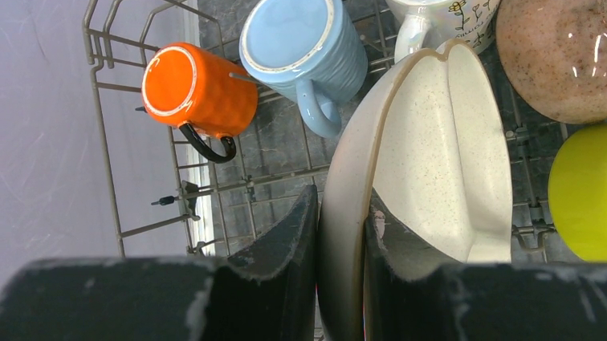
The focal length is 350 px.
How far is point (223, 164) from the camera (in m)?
0.466
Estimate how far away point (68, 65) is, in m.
0.392
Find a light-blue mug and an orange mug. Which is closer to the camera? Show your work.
Light-blue mug: at (300, 28), depth ≈ 29.1 cm
Orange mug: at (196, 88), depth ≈ 32.0 cm
Depths: 29.1 < 32.0
Answer: light-blue mug
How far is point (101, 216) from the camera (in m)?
0.424
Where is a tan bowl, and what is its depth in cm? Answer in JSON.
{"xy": [577, 36], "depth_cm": 21.0}
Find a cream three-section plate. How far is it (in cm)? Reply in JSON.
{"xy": [437, 156], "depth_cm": 17.2}
